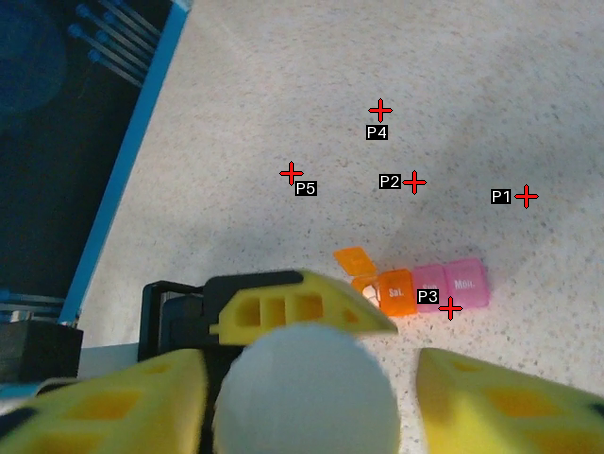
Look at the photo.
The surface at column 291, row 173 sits 17.8 in from the camera.
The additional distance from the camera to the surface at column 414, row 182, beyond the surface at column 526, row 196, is 2.2 in.
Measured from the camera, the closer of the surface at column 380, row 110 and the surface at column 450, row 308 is the surface at column 450, row 308.
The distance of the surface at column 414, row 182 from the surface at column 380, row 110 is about 3.8 in.
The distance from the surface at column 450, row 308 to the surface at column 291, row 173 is 9.5 in.
